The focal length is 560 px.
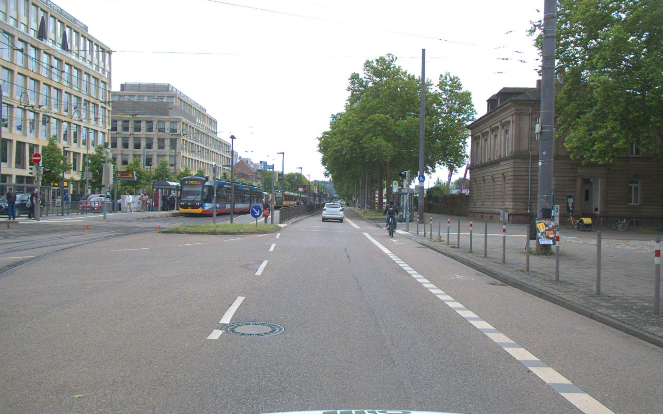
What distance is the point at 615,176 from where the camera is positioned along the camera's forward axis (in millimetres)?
46119

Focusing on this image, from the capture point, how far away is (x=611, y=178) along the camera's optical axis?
46159mm

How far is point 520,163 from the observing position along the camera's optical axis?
46225mm

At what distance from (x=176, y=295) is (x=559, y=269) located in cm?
947

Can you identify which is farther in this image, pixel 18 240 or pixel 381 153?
pixel 381 153

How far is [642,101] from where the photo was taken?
3624cm

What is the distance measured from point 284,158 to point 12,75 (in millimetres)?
41897

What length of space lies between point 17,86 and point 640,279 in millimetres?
68011

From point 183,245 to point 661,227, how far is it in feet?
116

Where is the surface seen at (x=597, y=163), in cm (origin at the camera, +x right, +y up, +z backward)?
(1724, 256, -3690)

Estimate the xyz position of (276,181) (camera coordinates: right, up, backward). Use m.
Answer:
(-3.62, 1.27, -33.11)

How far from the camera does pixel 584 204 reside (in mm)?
47796

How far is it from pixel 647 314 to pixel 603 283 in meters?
3.27

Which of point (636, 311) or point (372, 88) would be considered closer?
point (636, 311)

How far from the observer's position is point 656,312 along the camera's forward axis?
8.42 meters

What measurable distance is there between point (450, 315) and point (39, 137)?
234ft

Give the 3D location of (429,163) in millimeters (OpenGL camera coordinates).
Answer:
(11181, 4609, -67120)

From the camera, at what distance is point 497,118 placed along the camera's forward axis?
51521mm

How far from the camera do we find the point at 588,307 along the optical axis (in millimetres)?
8911

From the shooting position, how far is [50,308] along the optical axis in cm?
788

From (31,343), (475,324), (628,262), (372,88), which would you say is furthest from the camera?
(372,88)

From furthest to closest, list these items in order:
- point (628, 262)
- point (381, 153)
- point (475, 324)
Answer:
point (381, 153), point (628, 262), point (475, 324)

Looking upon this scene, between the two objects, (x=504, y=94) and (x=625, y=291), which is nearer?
(x=625, y=291)
